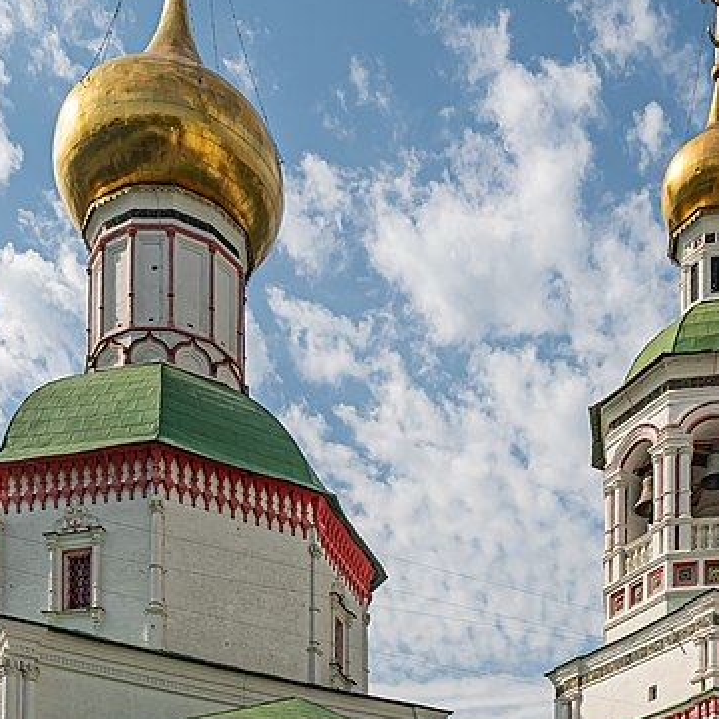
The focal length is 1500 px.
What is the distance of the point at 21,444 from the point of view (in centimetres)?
3431

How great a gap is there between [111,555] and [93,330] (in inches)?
348

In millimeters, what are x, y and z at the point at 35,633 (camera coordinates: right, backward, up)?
(-6454, -29747, -5455)

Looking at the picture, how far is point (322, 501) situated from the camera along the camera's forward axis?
117 ft

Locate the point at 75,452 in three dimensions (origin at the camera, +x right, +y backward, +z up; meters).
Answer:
(-6.26, -33.26, -2.07)

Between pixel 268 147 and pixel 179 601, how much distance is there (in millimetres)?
13925

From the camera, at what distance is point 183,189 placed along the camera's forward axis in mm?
39565

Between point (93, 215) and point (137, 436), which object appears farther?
point (93, 215)

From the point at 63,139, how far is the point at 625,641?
19.7m

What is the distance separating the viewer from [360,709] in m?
33.8

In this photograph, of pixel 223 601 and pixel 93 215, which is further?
pixel 93 215

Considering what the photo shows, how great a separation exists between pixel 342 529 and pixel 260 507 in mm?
3409

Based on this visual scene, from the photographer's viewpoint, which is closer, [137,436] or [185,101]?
[137,436]

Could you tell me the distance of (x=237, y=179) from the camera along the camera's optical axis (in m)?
40.0

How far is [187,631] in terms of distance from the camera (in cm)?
3234

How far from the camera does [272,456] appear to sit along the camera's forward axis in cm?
3518

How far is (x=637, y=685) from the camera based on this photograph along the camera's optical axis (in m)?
32.6

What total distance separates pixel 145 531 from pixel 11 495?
3.46m

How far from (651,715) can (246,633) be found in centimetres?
905

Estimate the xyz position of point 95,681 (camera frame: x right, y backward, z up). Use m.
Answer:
(-5.38, -30.33, -6.56)

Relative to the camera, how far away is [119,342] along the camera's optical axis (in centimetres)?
3864
